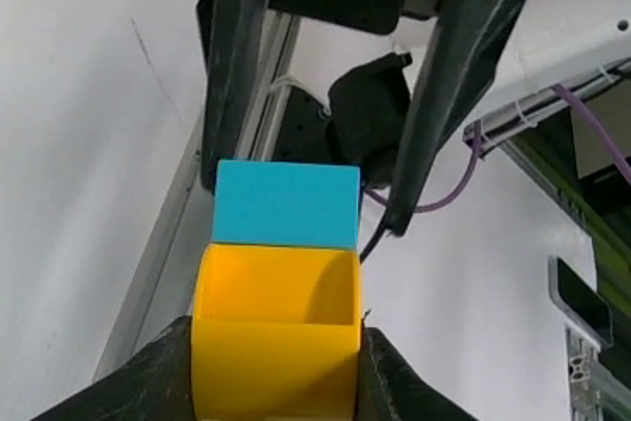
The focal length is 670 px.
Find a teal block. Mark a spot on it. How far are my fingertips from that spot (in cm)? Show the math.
Where the fingertips would meet: at (276, 338), depth: about 14.9 cm
Teal block: at (272, 205), depth: about 14.6 cm
Forward = object depth - fingertip depth = 14.6 - 14.9 = -0.3 cm
Right of the fingertips: about -0.1 cm
Down from the fingertips: about -2.9 cm
Total distance = sqrt(forward^2 + right^2 + down^2) = sqrt((-0.3)^2 + (-0.1)^2 + (-2.9)^2) = 2.9 cm
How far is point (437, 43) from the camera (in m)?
0.151
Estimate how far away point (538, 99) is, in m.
0.814
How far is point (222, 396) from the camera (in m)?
0.129
